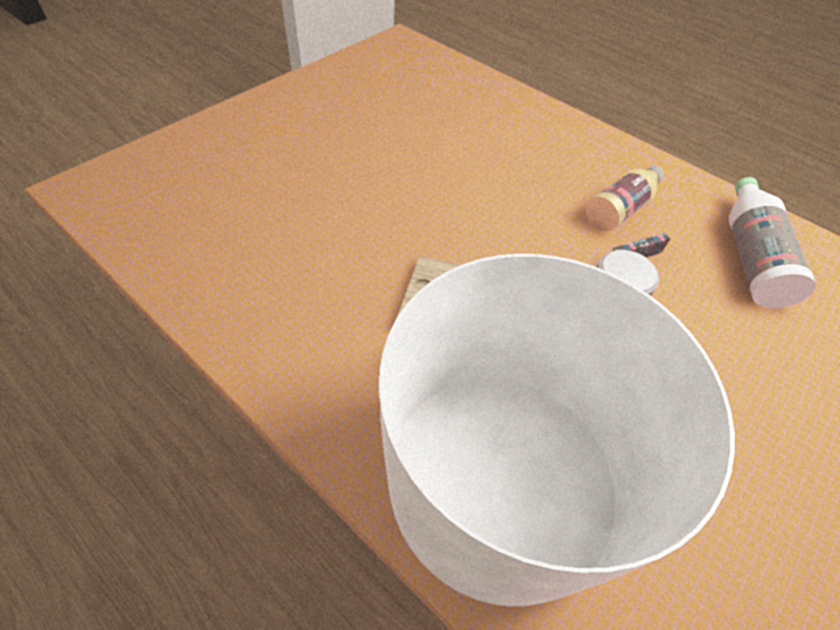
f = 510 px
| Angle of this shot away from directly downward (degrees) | 37 |
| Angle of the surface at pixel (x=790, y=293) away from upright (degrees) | 0 |
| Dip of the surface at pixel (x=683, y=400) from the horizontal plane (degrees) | 89 |
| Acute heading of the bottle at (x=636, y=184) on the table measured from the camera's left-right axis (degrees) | 43 |
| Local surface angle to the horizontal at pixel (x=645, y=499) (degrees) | 87 |
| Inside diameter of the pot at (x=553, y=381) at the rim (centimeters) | 25.0 |
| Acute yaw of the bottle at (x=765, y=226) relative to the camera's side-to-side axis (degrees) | 81 |
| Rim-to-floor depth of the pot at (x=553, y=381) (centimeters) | 20.1 |
